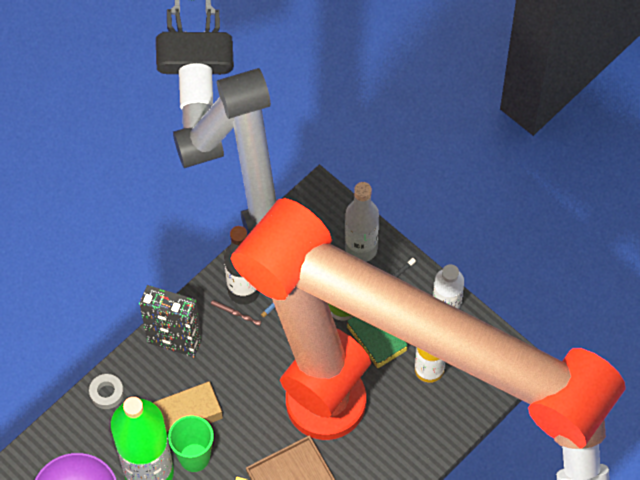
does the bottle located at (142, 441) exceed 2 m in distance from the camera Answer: Yes
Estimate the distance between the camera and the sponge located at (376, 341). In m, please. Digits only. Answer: 3.5
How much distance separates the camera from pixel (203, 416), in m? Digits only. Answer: 3.5
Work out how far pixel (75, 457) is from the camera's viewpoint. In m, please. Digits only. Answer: 3.4
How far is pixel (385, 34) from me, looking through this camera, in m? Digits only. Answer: 4.9
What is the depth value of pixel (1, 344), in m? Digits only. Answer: 4.5
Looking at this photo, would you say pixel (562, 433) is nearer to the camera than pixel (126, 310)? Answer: Yes
